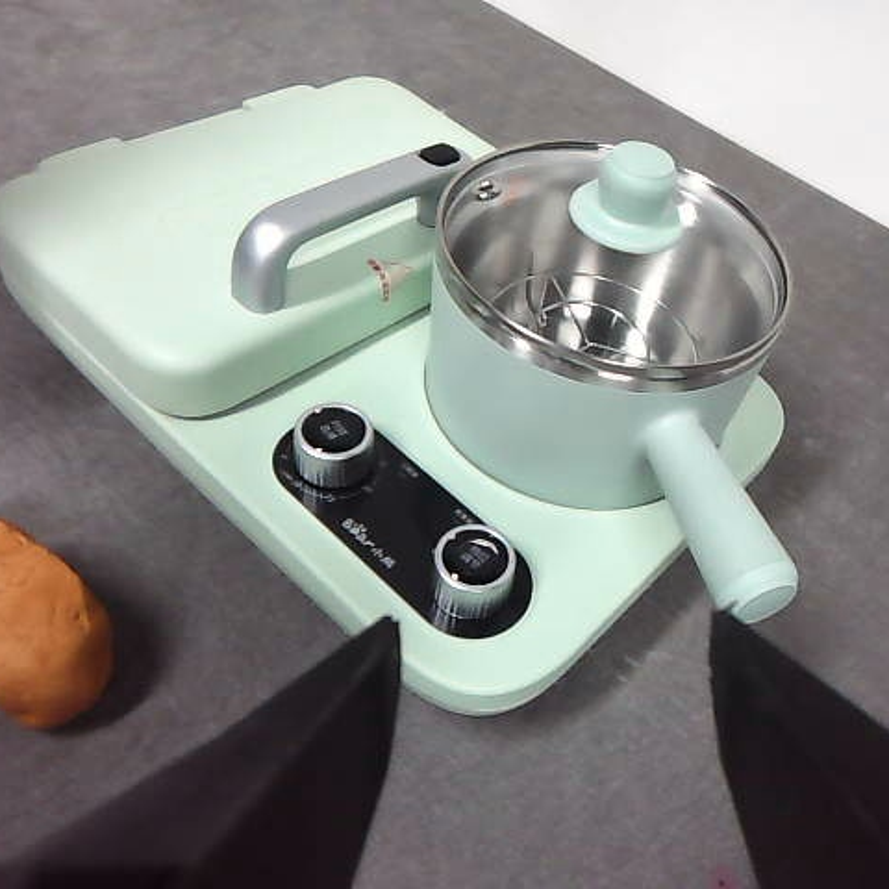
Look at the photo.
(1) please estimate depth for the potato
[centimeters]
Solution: 30.6 cm
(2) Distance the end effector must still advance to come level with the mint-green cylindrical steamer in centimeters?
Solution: 20.2 cm
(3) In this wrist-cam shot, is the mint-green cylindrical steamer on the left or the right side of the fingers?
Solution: right
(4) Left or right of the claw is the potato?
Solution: left
